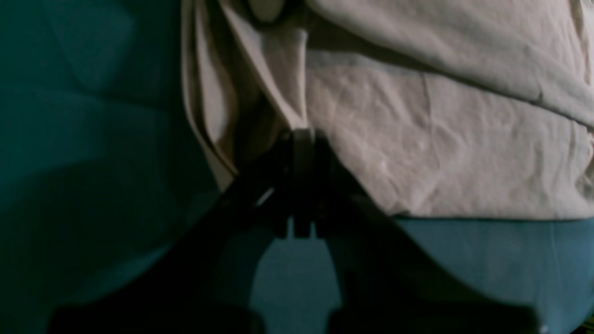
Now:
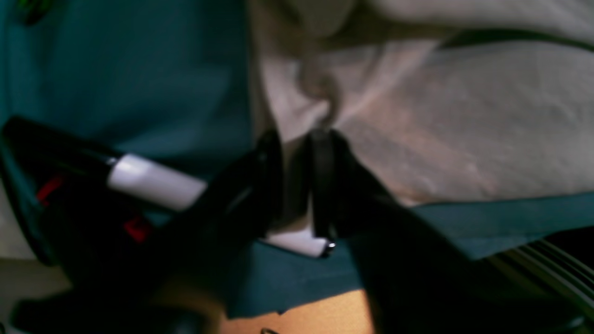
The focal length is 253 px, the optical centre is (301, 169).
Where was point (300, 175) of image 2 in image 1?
moved
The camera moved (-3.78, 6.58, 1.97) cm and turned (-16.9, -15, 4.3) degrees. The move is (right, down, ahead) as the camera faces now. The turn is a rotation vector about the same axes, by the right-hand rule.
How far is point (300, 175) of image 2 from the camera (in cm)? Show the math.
In image 1: it moved, so can't triangulate
Depth by eye: about 10.2 cm
